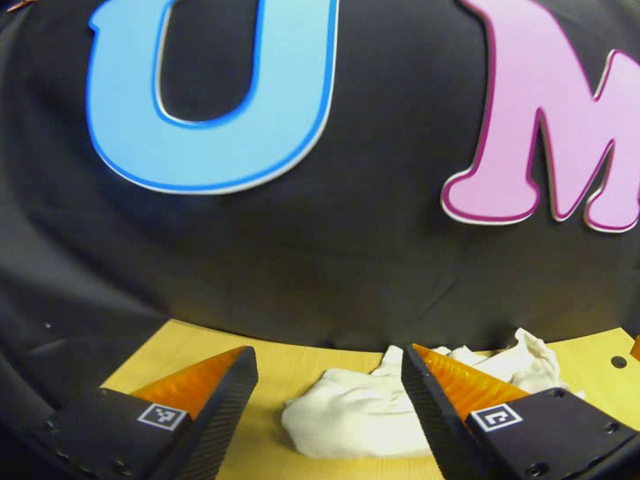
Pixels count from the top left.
Input: Work out how far the surface at x=435, y=145 is from the camera's viewpoint. Use m.
Output: 0.243 m
Input: When you look at this photo, can you tell me which of the two, the surface at x=545, y=321 or the surface at x=103, y=302, is positioned farther away from the camera that took it?
Output: the surface at x=103, y=302
Input: what is distance of the surface at x=357, y=267 to the camera
Use m.
Output: 0.336 m
Input: distance from camera to the surface at x=171, y=219? Use m.
Output: 0.338 m
Input: Please tell me the depth of the surface at x=212, y=395 as seen from the camera. Use m.
Output: 0.092 m
Input: So how far away from us is the surface at x=524, y=92 in this picture? Use m.
Output: 0.189 m
